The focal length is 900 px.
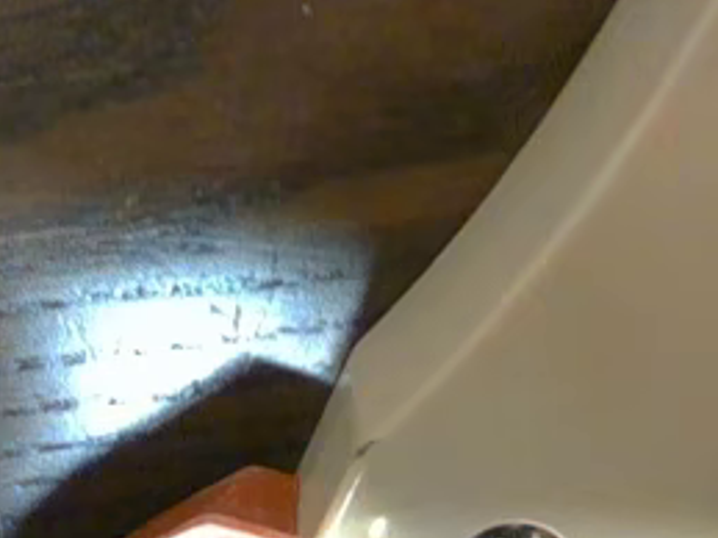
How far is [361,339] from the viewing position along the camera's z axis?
0.281 feet

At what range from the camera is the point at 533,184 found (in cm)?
7.5

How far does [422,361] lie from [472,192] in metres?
0.016

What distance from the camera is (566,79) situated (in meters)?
0.076

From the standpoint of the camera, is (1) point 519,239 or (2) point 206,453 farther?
(2) point 206,453

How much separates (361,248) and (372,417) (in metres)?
0.016

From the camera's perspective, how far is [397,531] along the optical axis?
7.6 cm

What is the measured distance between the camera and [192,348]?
8.7 cm

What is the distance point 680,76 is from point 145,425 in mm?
59

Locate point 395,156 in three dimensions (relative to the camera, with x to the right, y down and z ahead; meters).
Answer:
(0.003, -0.010, 0.078)

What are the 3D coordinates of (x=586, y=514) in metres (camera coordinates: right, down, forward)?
(0.019, 0.020, 0.077)

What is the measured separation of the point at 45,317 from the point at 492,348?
42 mm

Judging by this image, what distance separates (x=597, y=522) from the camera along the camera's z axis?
0.077m

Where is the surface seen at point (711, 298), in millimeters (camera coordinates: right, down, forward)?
(27, 2, 71)

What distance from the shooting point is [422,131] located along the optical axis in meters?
0.077

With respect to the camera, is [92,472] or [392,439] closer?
[392,439]

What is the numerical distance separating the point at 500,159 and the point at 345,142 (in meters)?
0.014

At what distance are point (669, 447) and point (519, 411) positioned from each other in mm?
13

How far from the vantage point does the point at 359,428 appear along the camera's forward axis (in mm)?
76

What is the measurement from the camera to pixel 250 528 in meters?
0.079
